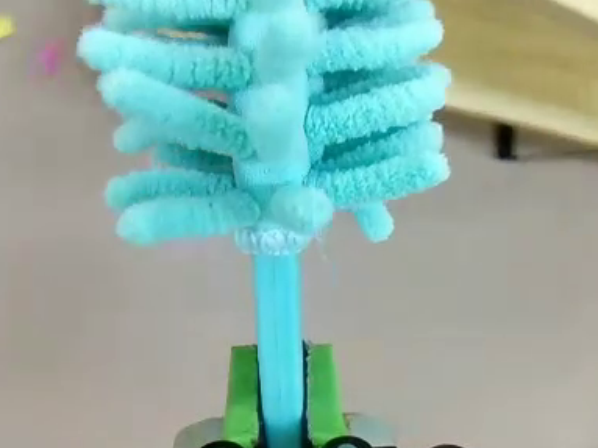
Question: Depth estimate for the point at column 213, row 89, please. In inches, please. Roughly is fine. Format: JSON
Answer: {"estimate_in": 4}

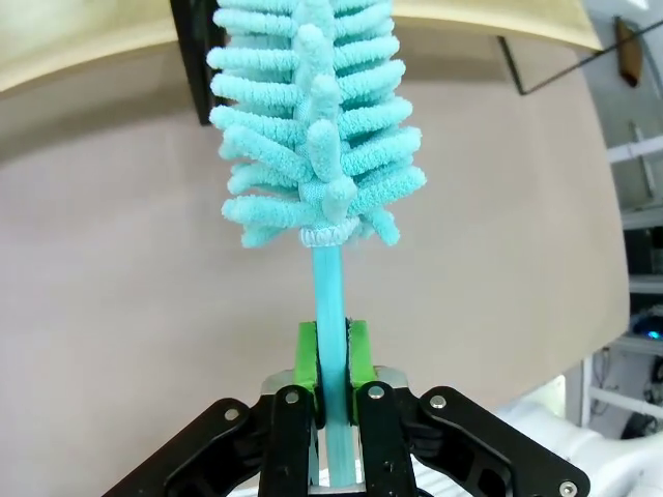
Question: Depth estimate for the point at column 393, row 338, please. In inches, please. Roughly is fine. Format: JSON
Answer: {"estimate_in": 16}

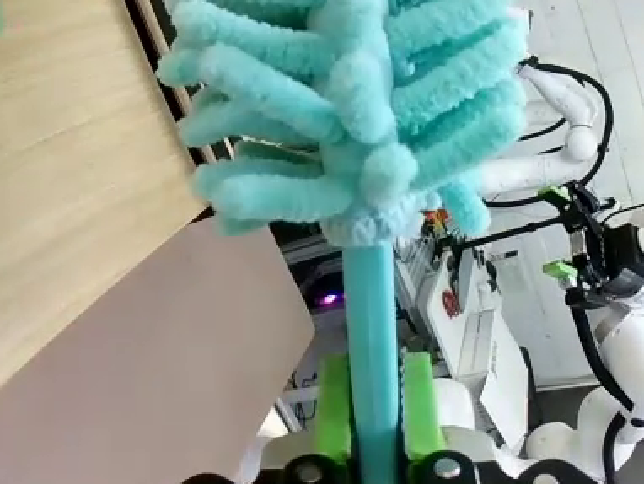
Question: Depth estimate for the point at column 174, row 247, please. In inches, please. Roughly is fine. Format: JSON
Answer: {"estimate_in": 31}

